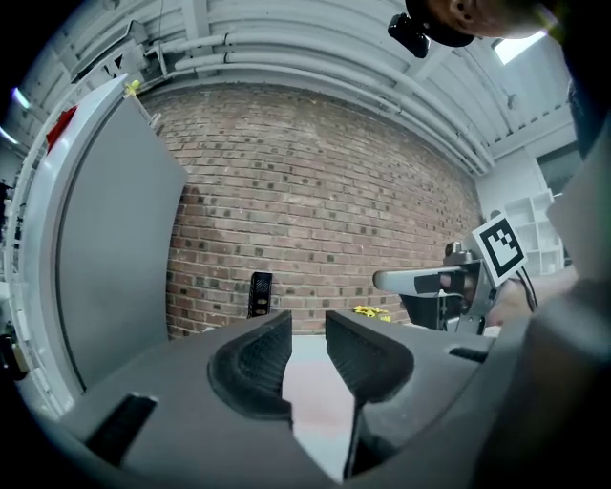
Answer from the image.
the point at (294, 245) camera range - 71.0 centimetres
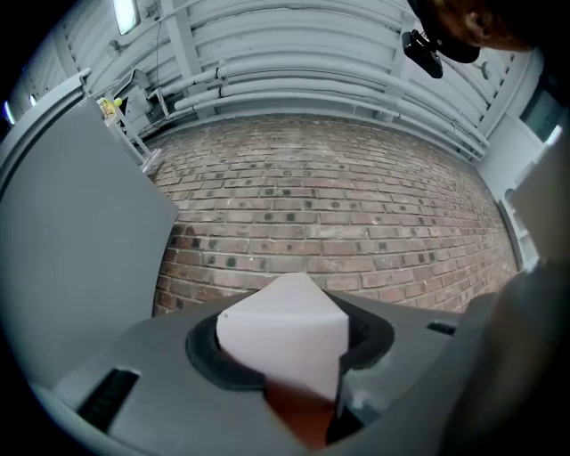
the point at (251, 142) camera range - 73.3 centimetres
